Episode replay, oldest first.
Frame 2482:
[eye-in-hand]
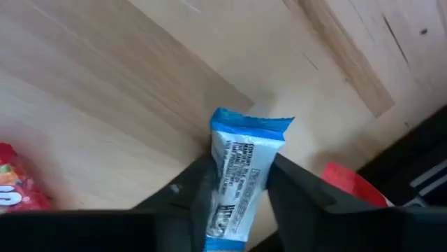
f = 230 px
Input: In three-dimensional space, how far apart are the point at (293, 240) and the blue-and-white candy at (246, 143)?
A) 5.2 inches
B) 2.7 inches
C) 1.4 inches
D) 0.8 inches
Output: C
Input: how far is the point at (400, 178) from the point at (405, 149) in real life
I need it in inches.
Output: 0.6 inches
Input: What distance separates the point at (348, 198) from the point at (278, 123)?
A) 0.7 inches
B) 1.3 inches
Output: B
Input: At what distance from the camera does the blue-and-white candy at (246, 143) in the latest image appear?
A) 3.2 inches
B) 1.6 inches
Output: A
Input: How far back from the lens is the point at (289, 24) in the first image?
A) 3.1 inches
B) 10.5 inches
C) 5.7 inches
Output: A
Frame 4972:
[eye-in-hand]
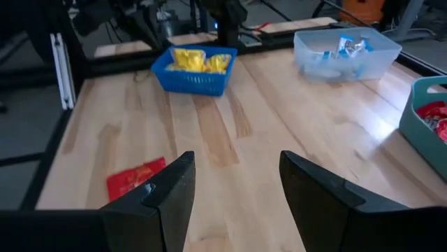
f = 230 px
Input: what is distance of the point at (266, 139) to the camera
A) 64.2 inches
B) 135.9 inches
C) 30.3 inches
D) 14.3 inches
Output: D
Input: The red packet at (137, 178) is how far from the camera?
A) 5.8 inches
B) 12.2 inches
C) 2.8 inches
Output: B
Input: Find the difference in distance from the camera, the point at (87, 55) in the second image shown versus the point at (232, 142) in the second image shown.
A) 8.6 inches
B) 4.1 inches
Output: A
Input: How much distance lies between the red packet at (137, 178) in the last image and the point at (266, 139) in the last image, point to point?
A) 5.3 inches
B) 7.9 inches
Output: B
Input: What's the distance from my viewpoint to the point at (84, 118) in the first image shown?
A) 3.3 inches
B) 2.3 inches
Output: A
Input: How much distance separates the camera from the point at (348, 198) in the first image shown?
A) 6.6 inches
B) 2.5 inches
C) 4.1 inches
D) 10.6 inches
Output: B
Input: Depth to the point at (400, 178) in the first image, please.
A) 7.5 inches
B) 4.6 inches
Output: B
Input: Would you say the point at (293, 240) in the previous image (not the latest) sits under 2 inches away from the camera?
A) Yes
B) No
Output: B
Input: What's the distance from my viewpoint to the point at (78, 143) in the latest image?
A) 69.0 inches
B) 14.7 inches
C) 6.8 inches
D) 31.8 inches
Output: B
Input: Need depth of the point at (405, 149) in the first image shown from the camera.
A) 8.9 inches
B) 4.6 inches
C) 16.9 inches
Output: B
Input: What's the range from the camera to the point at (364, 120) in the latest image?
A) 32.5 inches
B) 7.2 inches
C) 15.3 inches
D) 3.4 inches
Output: C
